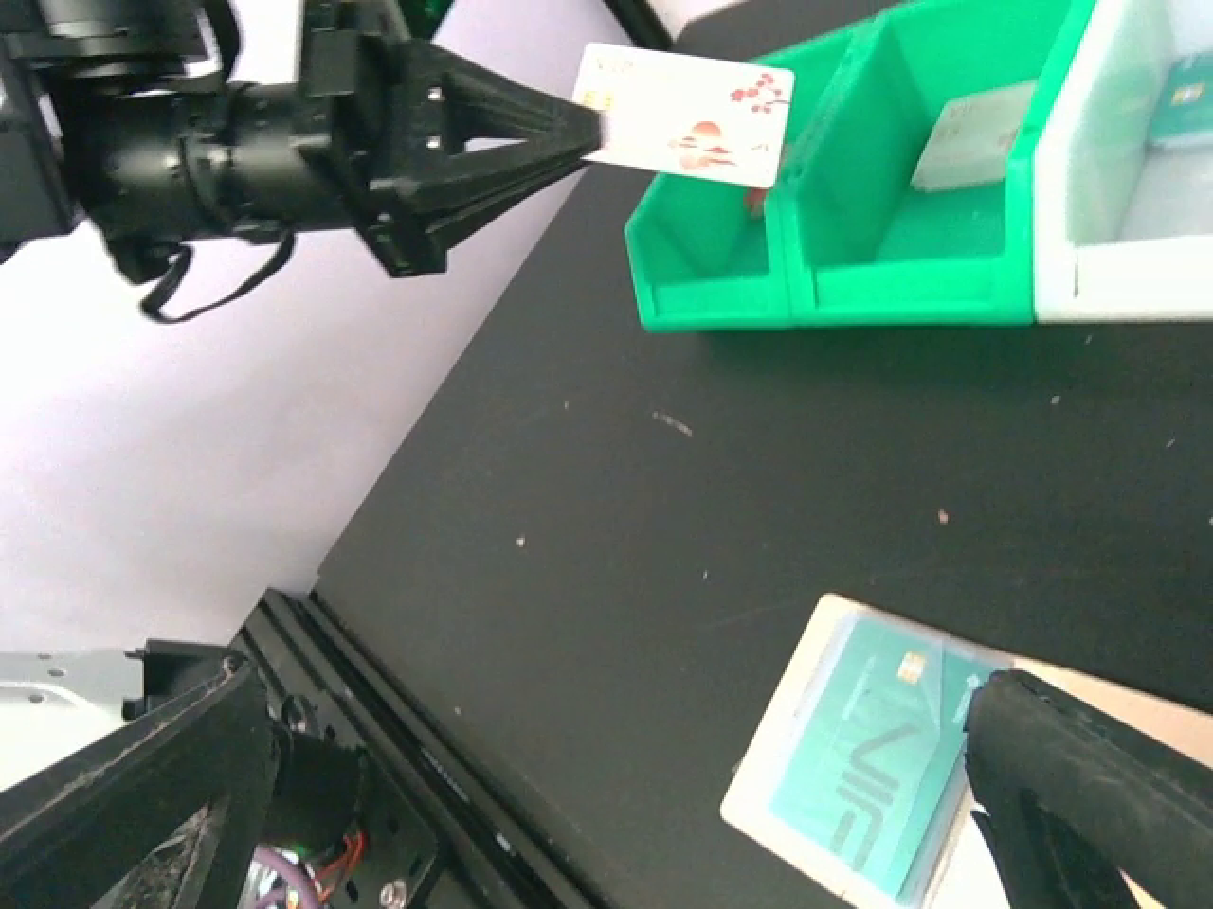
What is the longest dimension of the white credit card located at (x=679, y=114)?
A) 1.5in B) 7.2in C) 3.3in D) 15.7in
C
